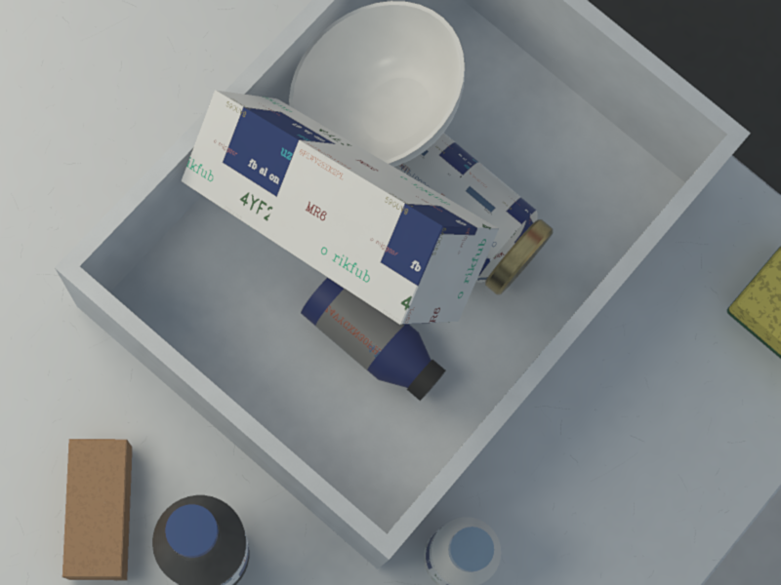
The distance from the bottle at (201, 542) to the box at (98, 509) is 208 mm.
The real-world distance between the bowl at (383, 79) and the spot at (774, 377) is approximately 379 mm.
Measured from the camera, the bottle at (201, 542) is 897 mm away.
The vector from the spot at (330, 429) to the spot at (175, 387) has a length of 121 mm.
